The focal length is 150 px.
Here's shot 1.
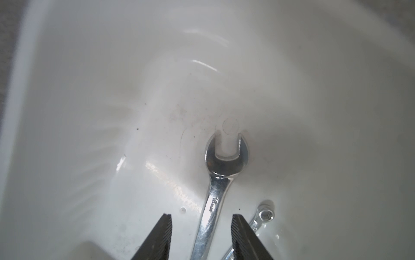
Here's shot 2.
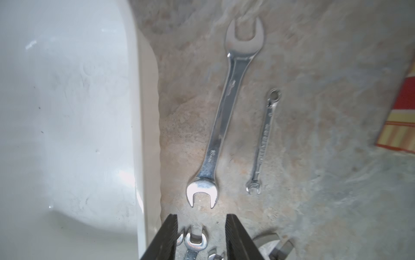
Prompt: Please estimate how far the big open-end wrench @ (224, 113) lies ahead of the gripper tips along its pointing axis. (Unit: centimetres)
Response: About 7.9cm.

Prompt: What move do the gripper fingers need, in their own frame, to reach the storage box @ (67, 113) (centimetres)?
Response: Left by 15.2cm; up by 3.6cm; forward by 9.0cm.

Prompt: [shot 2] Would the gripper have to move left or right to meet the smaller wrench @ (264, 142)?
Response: Right.

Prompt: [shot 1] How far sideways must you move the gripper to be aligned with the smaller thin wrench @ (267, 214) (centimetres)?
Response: Right by 5.5cm.

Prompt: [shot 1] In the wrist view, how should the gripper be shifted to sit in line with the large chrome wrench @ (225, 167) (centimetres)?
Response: Right by 1.8cm; up by 1.0cm.

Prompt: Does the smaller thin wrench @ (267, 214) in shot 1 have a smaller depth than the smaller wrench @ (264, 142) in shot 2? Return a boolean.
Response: True

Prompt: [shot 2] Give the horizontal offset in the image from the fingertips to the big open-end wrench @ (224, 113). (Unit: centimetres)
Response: Right by 2.1cm.

